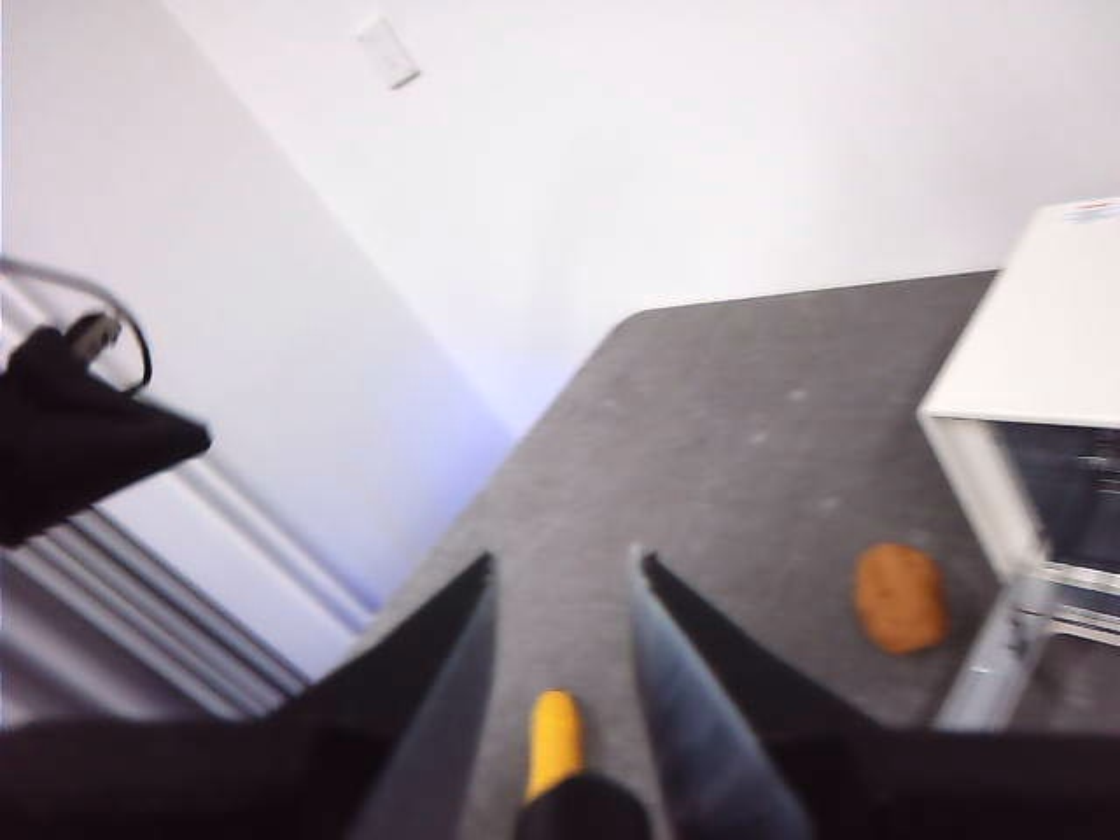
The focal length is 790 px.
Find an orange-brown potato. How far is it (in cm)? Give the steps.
Position in the image: (900, 597)
Opposite edges: (891, 543), (908, 654)
Apparent size = √((908 - 891)² + (654 - 543)²) = 112 px
Physical size ≈ 7.9 cm
Distance = focal length × physical size / apparent size = 790 × 7.9 / 112 = 55.7 cm
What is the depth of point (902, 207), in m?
0.849
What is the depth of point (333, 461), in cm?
158.1
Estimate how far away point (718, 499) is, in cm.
80.8
